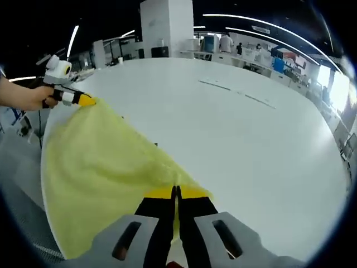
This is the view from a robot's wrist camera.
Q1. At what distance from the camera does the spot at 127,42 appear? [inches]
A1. 175.2 inches

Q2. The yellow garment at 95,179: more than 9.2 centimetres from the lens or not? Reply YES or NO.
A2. YES

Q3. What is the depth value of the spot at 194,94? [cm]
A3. 31.2 centimetres

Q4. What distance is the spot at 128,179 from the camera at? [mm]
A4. 134 millimetres

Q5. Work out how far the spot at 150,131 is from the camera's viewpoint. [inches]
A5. 8.3 inches

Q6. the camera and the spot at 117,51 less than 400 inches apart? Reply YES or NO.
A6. YES

